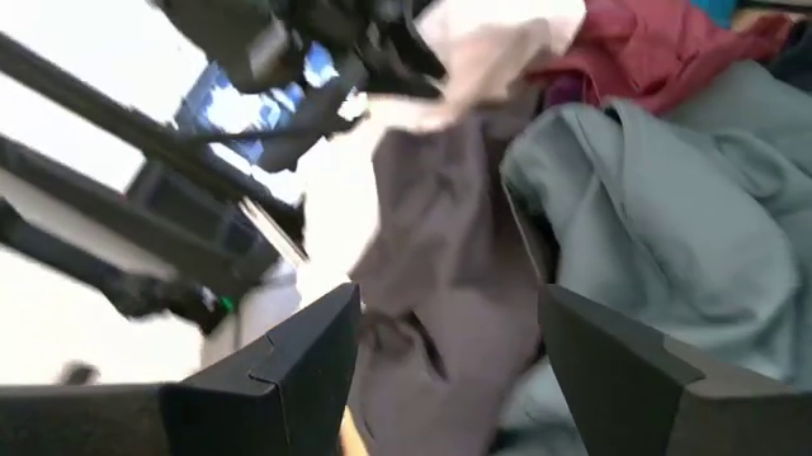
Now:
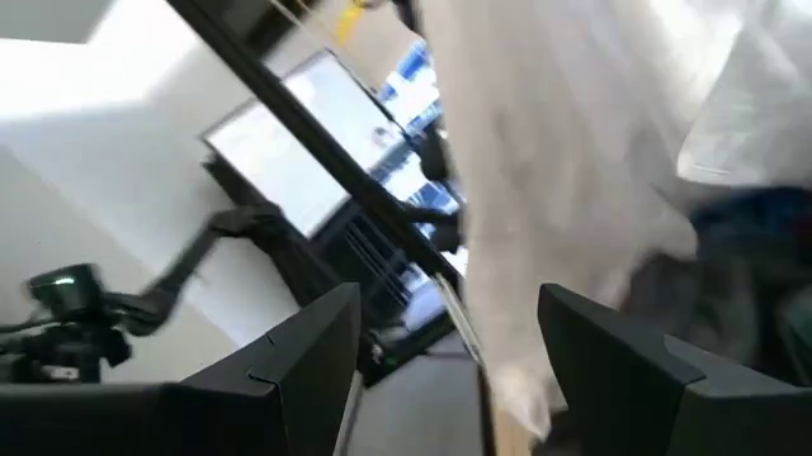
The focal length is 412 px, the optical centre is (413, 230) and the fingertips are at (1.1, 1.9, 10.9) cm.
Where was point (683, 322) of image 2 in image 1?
[429, 197]
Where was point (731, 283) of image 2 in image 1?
[465, 147]
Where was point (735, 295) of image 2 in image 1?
[466, 161]
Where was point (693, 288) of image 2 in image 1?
[436, 160]
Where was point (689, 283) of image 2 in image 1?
[433, 155]
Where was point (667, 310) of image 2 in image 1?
[416, 188]
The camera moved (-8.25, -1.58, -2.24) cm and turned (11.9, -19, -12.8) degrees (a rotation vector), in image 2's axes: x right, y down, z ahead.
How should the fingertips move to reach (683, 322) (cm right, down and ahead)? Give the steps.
Same point in image 1: (429, 197)
Lens distortion: small
Corrected for the turn = (429, 197) rotated by (-11.9, 19, 12.8) degrees = (571, 305)
Disparity in x = 571 - 683 = -112 px
Pixels from centre = 571 - 413 = 158 px
Depth = (focal length * move right - pixels from centre * move ahead) / disparity = (412 * (-8.25) - 158 * (-2.24)) / (-112) = (-3399 - (-353.92)) / (-112) = -3045.08 / (-112) = 27.2 cm
Right of the camera: about 18.0 cm
Down from the camera: about 6.2 cm
From the fingertips = (right, down, depth) - fingertips = (18.0, 6.2, 27.2) - (1.1, 1.9, 10.9) = (16.9, 4.3, 16.3) cm
If I closed now, would that point be between the fingertips? no
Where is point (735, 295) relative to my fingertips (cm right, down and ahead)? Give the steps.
Same point in image 1: (466, 161)
Lens distortion: small
Corrected for the turn = (466, 161) rotated by (-11.9, 19, 12.8) degrees = (621, 276)
Disparity in x = 621 - 735 = -114 px
Pixels from centre = 621 - 413 = 208 px
Depth = (focal length * move right - pixels from centre * move ahead) / disparity = (412 * (-8.25) - 208 * (-2.24)) / (-114) = (-3399 - (-465.92)) / (-114) = -2933.08 / (-114) = 25.7 cm
Right of the camera: about 20.3 cm
Down from the camera: about 4.1 cm
From the fingertips = (right, down, depth) - fingertips = (20.3, 4.1, 25.7) - (1.1, 1.9, 10.9) = (19.2, 2.2, 14.8) cm
If I closed now, would that point be between the fingertips? no
